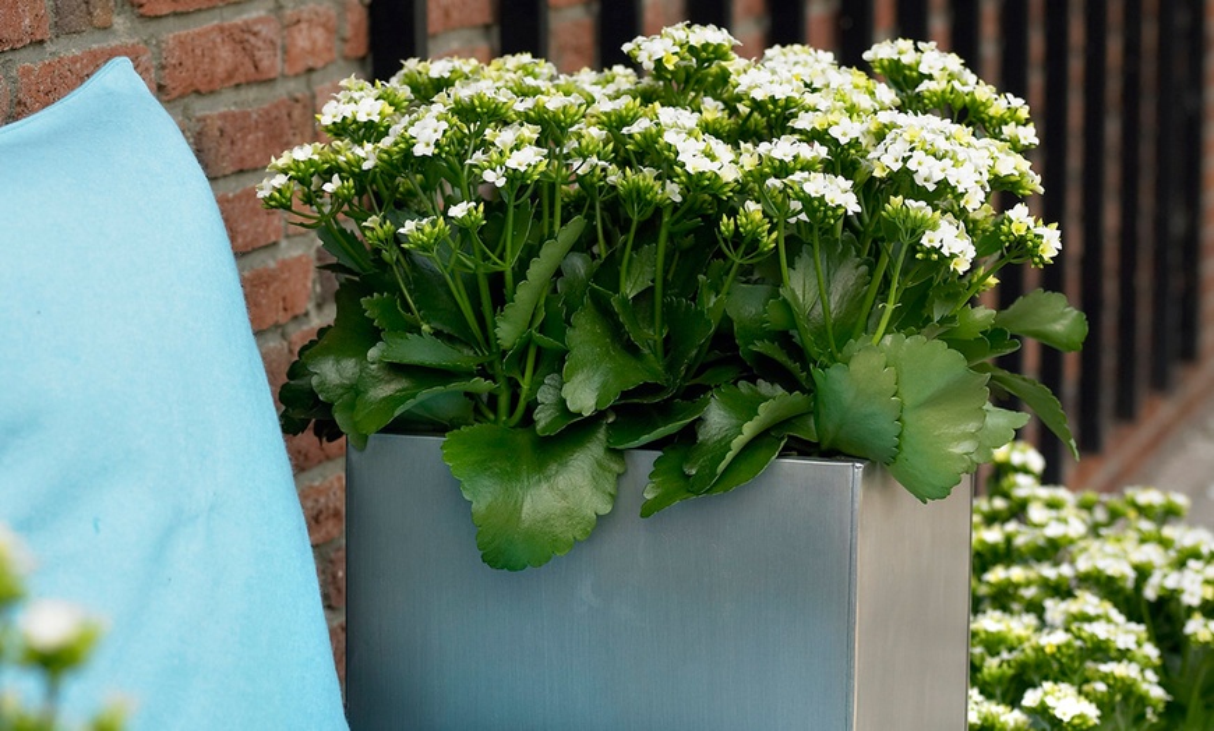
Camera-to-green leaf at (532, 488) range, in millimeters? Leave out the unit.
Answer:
1137
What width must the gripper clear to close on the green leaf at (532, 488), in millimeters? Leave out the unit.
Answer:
70
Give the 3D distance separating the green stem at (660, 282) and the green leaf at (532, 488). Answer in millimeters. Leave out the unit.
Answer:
129
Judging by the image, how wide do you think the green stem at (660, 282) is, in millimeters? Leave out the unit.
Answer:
6
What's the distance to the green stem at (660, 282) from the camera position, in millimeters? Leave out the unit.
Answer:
1166
